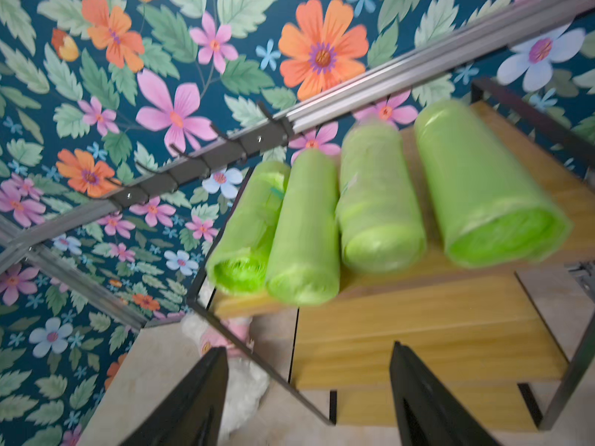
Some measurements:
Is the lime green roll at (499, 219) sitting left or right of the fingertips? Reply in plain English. With respect to the fingers, the lime green roll at (499, 219) is located on the right.
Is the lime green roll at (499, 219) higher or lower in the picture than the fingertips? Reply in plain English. In the picture, the lime green roll at (499, 219) appears higher than the fingertips.
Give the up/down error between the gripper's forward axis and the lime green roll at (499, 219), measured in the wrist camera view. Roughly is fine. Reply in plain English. Relative to where the jaws point in the wrist view, the lime green roll at (499, 219) is 30 mm up.
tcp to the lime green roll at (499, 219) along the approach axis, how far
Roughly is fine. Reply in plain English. The approach-axis offset between the TCP and the lime green roll at (499, 219) is 53 mm.
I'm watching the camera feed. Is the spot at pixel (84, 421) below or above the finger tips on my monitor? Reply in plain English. In the picture, the spot at pixel (84, 421) is below the finger tips.
